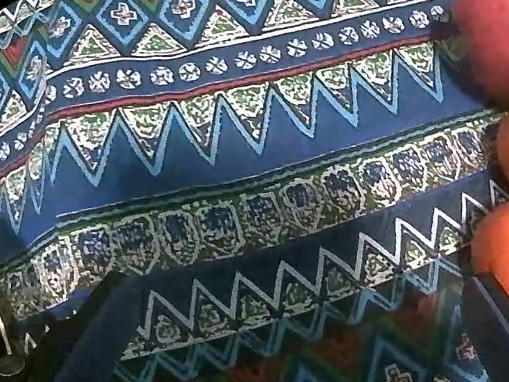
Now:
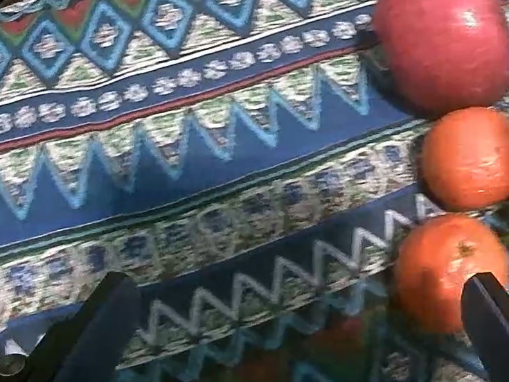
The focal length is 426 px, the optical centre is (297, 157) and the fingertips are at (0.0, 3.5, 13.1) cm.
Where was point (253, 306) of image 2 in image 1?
[336, 280]
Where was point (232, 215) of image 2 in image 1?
[316, 190]
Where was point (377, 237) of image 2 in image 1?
[453, 219]
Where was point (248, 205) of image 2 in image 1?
[332, 182]
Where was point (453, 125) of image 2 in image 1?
out of view
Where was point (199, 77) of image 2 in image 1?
[280, 55]
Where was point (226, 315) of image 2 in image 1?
[308, 290]
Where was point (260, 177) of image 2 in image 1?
[343, 155]
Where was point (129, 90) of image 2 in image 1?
[210, 62]
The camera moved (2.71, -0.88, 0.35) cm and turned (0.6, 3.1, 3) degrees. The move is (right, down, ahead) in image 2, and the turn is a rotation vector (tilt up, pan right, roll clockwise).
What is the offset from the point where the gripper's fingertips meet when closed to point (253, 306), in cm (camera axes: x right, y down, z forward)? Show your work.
Match in image 1: (336, 280)
Lens distortion: small
With the camera's turn undone = (336, 280) rotated by (-0.6, -3.1, -3) degrees = (319, 283)
Shift in x = 319 − 253 = 66 px
Pixels from centre = 319 − 297 = 22 px
Depth = (focal length × move right − pixels from centre × move ahead) / shift = (426 × 2.71 − 22 × 0.35) / 66 = (1154.46 − 7.7) / 66 = 1146.76 / 66 = 17.4 cm
Right of the camera ≈ -1.9 cm
Down from the camera ≈ 6.3 cm
Offset = (right, down, depth) − fingertips = (-1.9, 6.3, 17.4) − (0.0, 3.5, 13.1) = (-1.9, 2.8, 4.3) cm
Between the fingers? no
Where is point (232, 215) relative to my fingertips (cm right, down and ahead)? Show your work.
Match in image 1: (316, 190)
Lens distortion: small
With the camera's turn undone = (316, 190) rotated by (-0.6, -3.1, -3) degrees = (295, 194)
Shift in x = 295 − 232 = 63 px
Pixels from centre = 295 − 297 = -2 px
Depth = (focal length × move right − pixels from centre × move ahead) / shift = (426 × 2.71 − (-2) × 0.35) / 63 = (1154.46 − (-0.7)) / 63 = 1155.16 / 63 = 18.3 cm
Right of the camera = (x − centre x) × depth / focal length = (232 − 297) × 18.3 / 426 = -2.8 cm
Down from the camera = (y − centre y) × depth / focal length = (215 − 157) × 18.3 / 426 = 2.5 cm
Offset = (right, down, depth) − fingertips = (-2.8, 2.5, 18.3) − (0.0, 3.5, 13.1) = (-2.8, -1.0, 5.2) cm
Between the fingers? no
